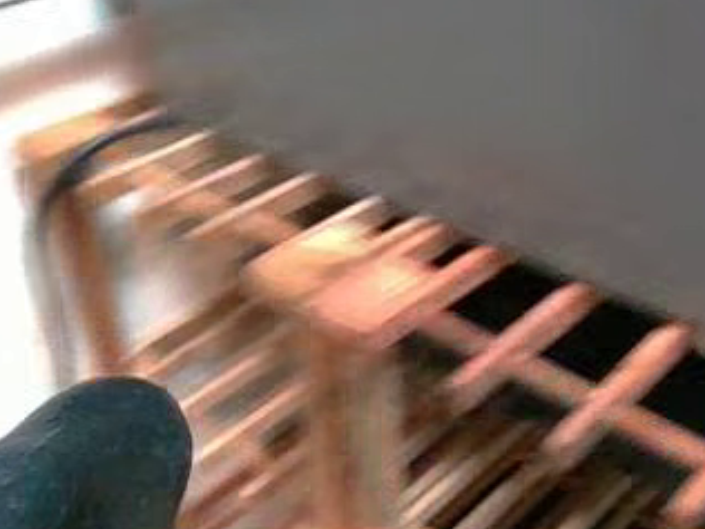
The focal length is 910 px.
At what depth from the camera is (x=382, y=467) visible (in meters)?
0.438

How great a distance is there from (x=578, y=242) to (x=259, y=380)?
0.335 meters

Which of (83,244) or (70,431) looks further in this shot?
(83,244)

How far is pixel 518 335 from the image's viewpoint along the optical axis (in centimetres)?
36.5

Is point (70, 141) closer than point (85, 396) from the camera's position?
No

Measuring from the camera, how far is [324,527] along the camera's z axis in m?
0.492

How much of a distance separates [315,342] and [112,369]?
276mm

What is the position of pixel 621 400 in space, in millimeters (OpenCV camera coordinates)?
(101, 52, 335)

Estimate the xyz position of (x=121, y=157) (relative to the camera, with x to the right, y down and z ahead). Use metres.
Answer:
(-0.137, -0.061, 0.545)

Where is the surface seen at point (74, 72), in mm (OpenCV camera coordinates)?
(-168, -114, 562)

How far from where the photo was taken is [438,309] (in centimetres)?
39.4

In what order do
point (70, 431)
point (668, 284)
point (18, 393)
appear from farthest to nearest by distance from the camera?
point (18, 393)
point (668, 284)
point (70, 431)

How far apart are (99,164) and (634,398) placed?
1.138 feet

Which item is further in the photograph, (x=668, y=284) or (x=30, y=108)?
(x=30, y=108)

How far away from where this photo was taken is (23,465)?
2.87 inches

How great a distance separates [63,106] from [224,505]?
34.0 cm

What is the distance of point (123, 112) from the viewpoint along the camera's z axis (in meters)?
0.569

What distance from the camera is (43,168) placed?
1.752ft

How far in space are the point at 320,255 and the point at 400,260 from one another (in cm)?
3.7

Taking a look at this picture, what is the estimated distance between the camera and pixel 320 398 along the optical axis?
0.425 metres

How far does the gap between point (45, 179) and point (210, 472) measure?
264mm

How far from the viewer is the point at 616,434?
0.350 metres

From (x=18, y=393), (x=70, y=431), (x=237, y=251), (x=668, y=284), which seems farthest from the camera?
(x=18, y=393)
